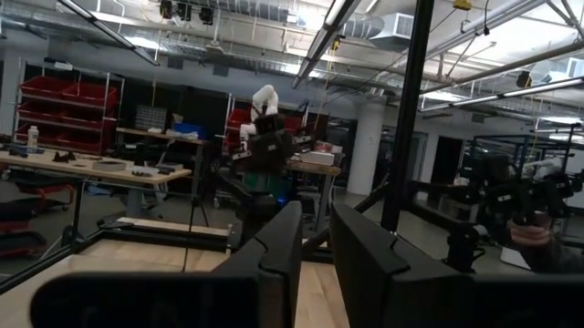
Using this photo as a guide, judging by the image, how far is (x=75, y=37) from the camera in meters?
4.623

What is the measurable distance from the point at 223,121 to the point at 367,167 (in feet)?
8.174

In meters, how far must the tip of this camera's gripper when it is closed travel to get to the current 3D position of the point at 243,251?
0.047

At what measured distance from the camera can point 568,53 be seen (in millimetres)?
3338

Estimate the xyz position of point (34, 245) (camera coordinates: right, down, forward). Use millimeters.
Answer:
(-2048, 622, 2303)

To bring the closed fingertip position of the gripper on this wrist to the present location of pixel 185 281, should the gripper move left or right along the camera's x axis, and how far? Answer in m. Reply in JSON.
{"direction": "left", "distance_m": 0.023}

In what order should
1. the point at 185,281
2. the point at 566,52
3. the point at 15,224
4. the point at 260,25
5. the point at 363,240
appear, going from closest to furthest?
the point at 185,281 < the point at 363,240 < the point at 15,224 < the point at 566,52 < the point at 260,25

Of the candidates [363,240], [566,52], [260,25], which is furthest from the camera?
[260,25]

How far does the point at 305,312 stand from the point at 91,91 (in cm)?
489.5

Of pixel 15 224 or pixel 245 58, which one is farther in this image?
pixel 245 58

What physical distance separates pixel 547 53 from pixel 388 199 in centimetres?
412.3

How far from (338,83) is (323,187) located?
281.7 centimetres

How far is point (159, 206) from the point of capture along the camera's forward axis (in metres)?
3.621

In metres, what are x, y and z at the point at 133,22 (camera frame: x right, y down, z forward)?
(-2.190, -1.977, 3.994)

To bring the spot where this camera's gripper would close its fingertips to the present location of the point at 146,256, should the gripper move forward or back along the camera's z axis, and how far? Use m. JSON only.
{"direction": "forward", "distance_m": 0.572}

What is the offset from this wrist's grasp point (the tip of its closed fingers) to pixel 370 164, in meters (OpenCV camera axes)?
(1.279, -0.058, 4.905)

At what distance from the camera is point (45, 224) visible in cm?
282.9

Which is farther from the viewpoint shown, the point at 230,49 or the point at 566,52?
the point at 230,49

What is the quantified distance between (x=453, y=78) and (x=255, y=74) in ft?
10.539

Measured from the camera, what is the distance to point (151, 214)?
3.281 metres

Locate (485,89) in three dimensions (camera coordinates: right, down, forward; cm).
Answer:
(312.0, -125.4, 475.5)

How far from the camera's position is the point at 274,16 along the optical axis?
3.538 metres

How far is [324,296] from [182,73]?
197.61 inches

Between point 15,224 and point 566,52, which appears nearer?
point 15,224

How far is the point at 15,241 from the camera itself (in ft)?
7.511

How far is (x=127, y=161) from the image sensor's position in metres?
2.586

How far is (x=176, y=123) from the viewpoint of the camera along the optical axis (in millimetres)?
4506
